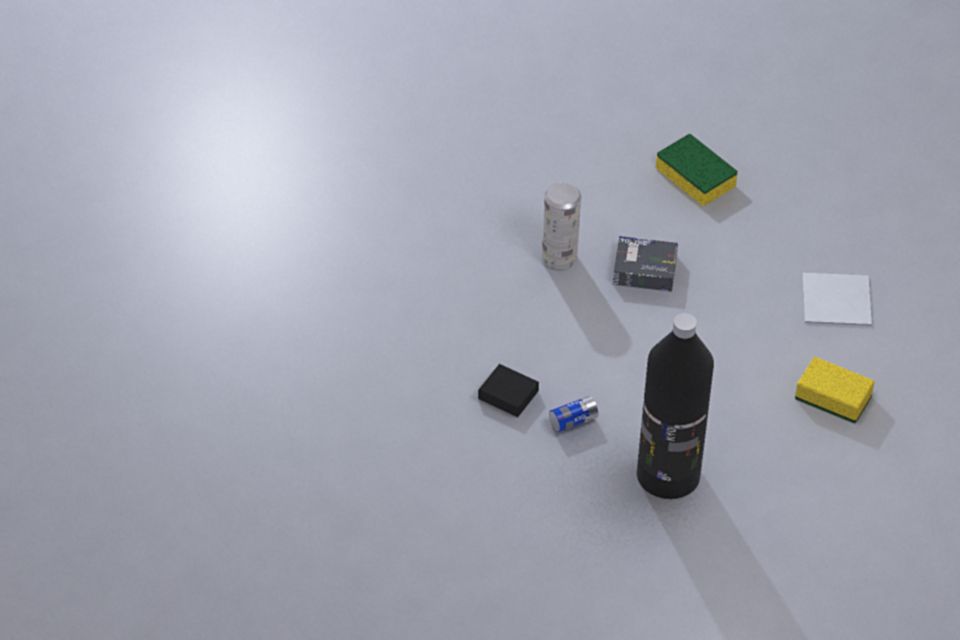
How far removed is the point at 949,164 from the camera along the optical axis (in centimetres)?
462.2

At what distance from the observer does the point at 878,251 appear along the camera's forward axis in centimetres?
449.4

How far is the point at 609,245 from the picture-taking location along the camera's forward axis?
448.9 centimetres

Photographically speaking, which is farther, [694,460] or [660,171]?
[660,171]

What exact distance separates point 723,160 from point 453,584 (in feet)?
2.877

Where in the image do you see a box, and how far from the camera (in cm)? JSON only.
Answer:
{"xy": [508, 390], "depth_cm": 426.3}

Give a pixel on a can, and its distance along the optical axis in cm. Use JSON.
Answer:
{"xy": [561, 225], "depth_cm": 438.0}

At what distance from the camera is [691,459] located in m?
4.115

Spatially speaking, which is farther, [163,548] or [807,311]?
[807,311]

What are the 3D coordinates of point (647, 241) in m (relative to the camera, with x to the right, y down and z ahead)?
(0.245, -0.115, 4.456)

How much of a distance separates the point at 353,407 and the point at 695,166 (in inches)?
26.67

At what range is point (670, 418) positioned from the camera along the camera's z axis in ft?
13.267

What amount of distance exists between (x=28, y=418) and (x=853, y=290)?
1.199m

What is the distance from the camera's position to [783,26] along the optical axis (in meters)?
4.823

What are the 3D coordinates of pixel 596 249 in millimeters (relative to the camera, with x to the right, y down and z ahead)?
(171, -104, 4483)

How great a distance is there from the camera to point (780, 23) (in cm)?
482.8

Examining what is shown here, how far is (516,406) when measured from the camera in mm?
4244

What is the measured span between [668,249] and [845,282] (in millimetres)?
262
